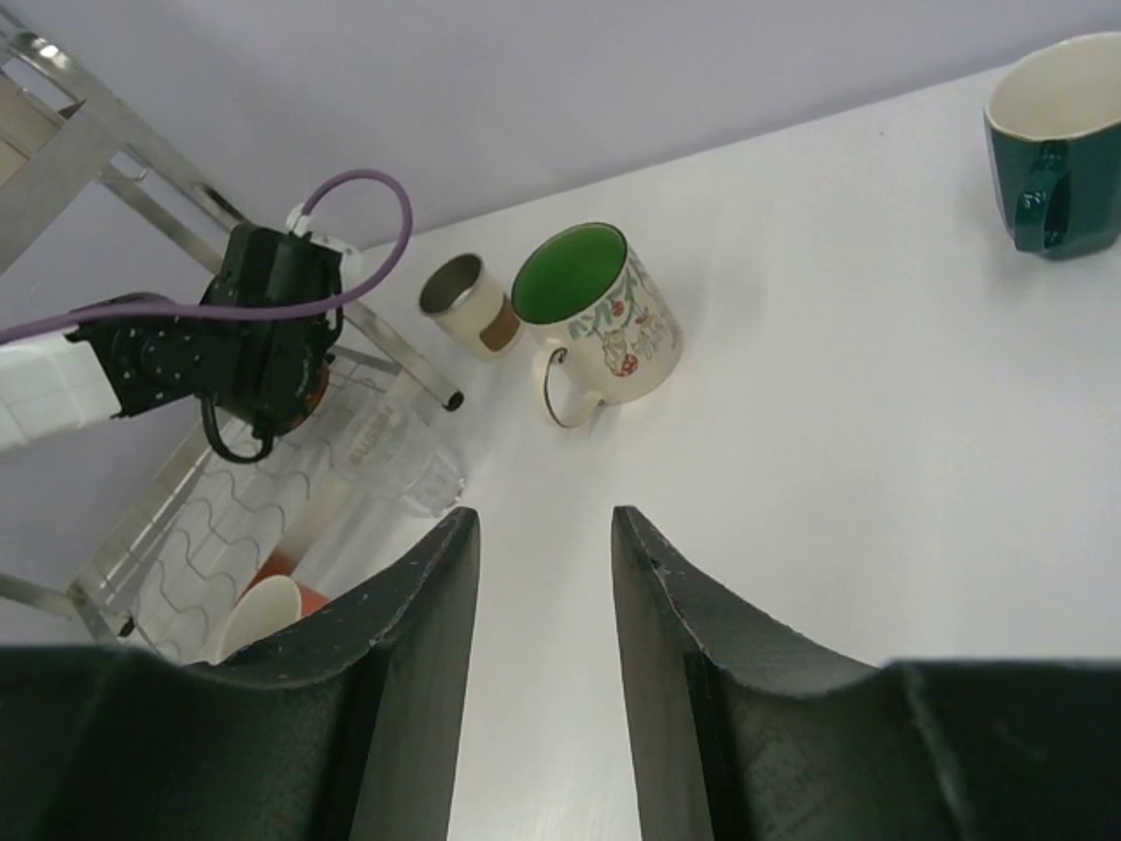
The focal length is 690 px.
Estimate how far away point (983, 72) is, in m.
0.57
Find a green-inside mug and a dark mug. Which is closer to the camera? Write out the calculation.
Green-inside mug: at (589, 272), depth ≈ 55.6 cm
Dark mug: at (1053, 113), depth ≈ 39.4 cm
Compare the depths: 39.4 < 55.6
Answer: dark mug
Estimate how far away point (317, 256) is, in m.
0.47
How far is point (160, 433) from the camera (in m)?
0.89
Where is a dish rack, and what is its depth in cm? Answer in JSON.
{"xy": [181, 556], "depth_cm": 69.5}
